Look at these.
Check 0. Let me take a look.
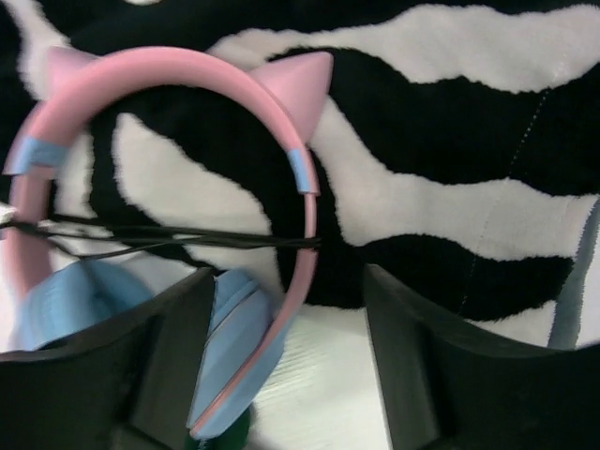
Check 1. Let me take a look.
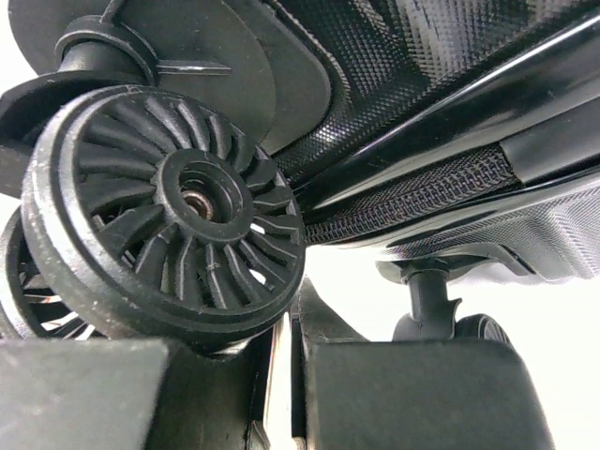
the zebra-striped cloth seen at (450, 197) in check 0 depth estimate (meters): 0.203
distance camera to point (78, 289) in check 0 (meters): 0.187
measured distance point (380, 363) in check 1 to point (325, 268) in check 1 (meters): 0.261
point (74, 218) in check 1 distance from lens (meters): 0.073
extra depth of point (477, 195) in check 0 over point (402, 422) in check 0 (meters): 0.105
